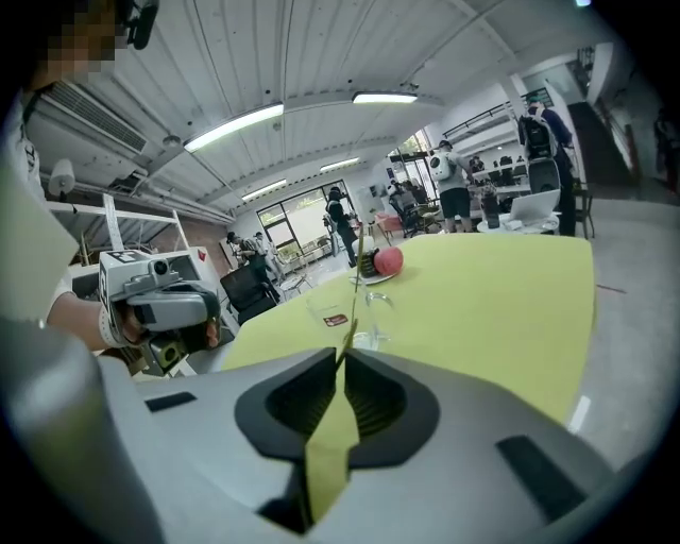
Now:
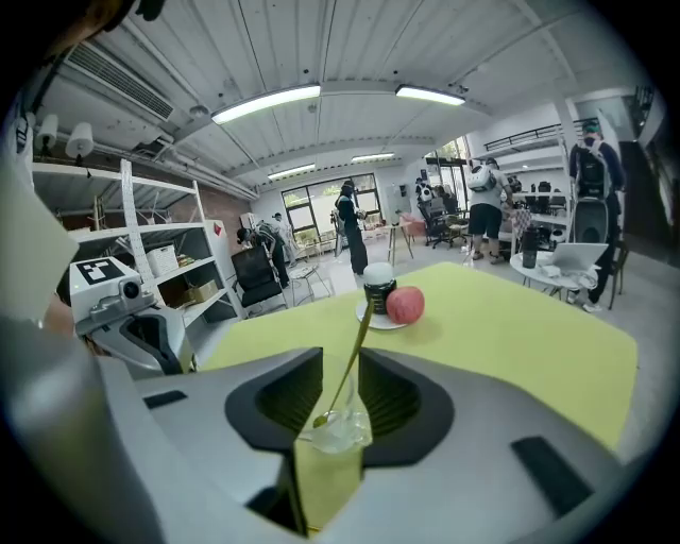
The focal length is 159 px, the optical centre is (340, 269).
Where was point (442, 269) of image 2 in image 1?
[416, 240]
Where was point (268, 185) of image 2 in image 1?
[242, 207]
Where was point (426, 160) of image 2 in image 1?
[390, 159]
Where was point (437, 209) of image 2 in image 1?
[408, 203]
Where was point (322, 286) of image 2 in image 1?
hidden
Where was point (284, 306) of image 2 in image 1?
hidden
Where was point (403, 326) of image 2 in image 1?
[389, 278]
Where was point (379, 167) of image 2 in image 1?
[347, 173]
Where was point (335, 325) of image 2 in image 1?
[337, 294]
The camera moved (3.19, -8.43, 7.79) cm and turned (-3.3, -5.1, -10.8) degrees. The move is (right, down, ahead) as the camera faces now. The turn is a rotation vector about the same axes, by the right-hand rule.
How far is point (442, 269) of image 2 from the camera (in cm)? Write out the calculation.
In image 1: (416, 240)
Lens distortion: too large to triangulate
Estimated depth ≈ 47.4 cm
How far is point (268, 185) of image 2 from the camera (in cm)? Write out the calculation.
In image 1: (242, 207)
Lens distortion: too large to triangulate
Estimated depth ≈ 373.4 cm
